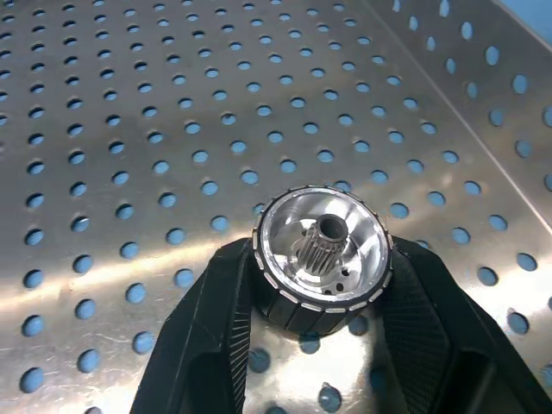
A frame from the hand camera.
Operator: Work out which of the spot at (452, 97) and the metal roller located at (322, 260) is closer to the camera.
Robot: metal roller located at (322, 260)
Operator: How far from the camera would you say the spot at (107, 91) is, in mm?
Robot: 152
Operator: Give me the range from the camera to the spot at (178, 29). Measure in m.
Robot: 0.174
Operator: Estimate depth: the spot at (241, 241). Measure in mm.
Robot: 93
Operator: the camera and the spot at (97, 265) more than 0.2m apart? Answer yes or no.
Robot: No
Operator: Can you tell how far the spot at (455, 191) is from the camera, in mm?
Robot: 126
